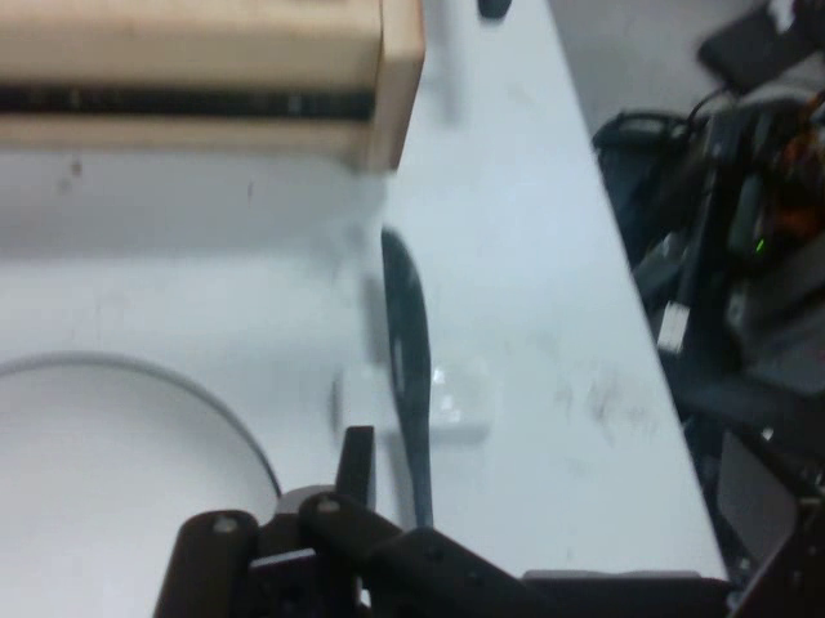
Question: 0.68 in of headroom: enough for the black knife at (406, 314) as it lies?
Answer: no

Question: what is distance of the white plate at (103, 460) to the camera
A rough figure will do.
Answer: 13 in or so.

